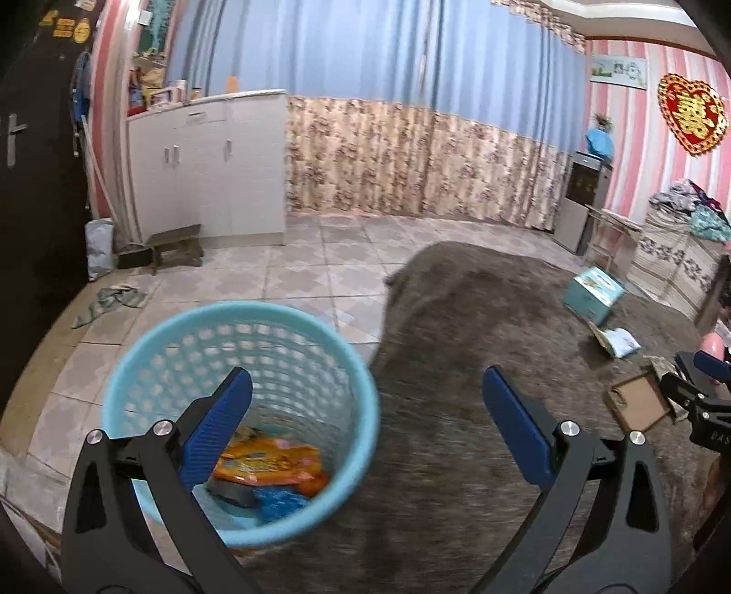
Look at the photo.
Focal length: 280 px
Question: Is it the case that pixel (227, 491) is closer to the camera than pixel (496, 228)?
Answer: yes

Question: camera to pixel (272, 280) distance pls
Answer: 4.3 ft

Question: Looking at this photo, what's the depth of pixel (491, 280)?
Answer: 1.3 ft

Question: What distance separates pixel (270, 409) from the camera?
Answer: 1.2 ft

